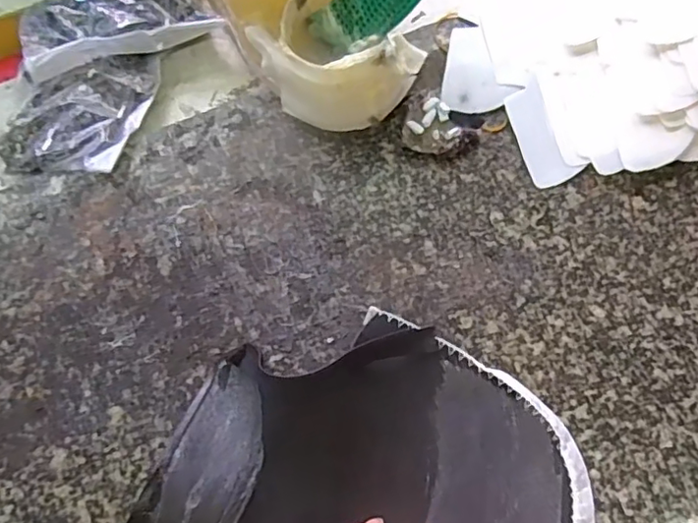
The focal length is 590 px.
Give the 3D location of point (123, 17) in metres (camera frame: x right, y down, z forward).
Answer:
(-0.159, -0.174, 0.431)

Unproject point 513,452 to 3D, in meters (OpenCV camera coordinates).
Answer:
(0.091, 0.104, 0.317)

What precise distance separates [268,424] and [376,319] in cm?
8.2

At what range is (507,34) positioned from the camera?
0.421m

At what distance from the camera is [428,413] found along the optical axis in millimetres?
330

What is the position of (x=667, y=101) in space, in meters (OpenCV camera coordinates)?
(0.214, -0.107, 0.381)

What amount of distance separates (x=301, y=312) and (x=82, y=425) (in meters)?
0.137

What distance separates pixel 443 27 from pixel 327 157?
0.136m

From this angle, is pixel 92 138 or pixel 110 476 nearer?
pixel 110 476

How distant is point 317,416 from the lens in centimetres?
31.6

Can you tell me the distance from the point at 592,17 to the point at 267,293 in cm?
30.3

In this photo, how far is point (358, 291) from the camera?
0.363 m

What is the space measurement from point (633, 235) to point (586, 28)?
0.158 metres

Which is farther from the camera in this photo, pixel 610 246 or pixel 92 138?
pixel 92 138

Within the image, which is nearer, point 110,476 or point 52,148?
point 110,476

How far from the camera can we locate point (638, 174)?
1.250ft

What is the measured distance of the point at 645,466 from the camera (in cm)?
31.9

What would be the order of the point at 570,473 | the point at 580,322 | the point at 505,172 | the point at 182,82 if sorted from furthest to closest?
the point at 182,82
the point at 505,172
the point at 580,322
the point at 570,473

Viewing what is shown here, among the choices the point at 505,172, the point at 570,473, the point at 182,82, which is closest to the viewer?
the point at 570,473

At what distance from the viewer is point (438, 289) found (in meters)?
0.361

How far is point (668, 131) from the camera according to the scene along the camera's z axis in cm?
37.7

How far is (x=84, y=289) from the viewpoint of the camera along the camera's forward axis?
1.227 feet

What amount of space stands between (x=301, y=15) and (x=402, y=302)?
20.2cm
